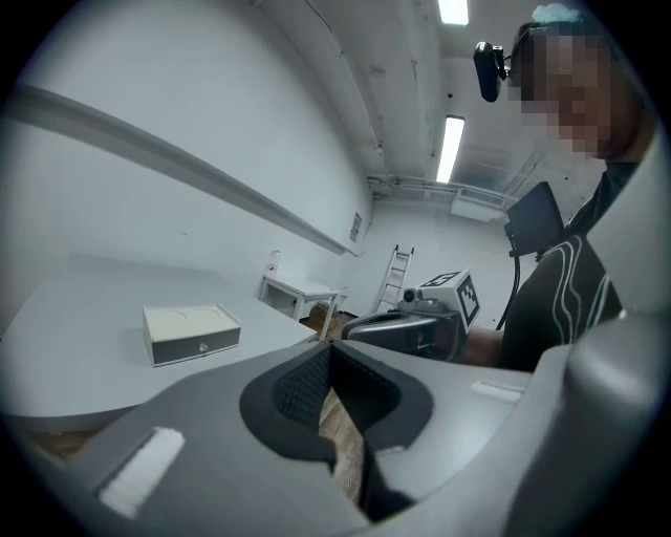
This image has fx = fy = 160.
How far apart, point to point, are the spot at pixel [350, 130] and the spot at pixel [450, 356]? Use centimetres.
285.8 cm
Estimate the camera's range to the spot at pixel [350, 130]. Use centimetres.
197.4 cm
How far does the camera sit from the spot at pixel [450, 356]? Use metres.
0.147 m
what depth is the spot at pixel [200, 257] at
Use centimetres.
100.2 cm
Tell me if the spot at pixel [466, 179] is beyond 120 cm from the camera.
yes
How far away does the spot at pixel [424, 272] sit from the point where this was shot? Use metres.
3.076 m
